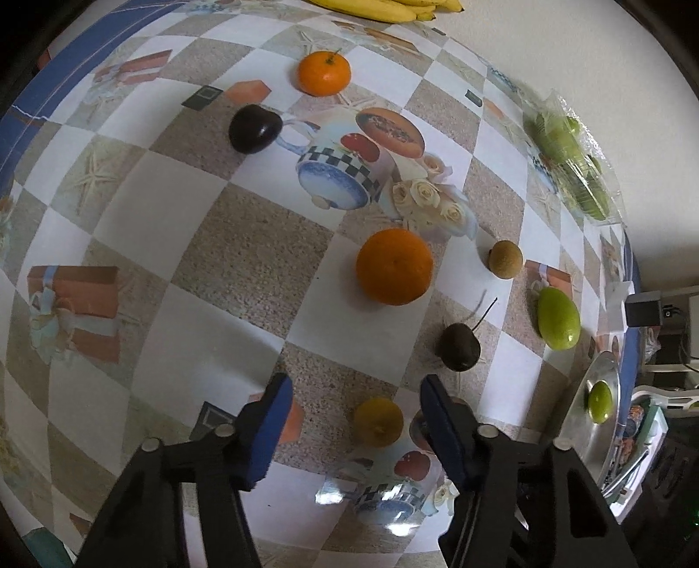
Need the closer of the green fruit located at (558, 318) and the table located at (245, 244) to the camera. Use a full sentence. Between the table located at (245, 244) and the green fruit located at (558, 318), the nearer to the camera turns out to be the table.
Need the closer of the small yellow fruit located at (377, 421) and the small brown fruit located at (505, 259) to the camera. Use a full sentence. Between the small brown fruit located at (505, 259) and the small yellow fruit located at (377, 421), the nearer to the camera turns out to be the small yellow fruit.
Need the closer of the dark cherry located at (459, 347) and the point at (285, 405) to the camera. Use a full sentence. Between the point at (285, 405) and the dark cherry located at (459, 347), the nearer to the camera turns out to be the point at (285, 405).
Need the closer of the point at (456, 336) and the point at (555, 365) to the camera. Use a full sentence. Between the point at (555, 365) and the point at (456, 336), the nearer to the camera turns out to be the point at (456, 336).
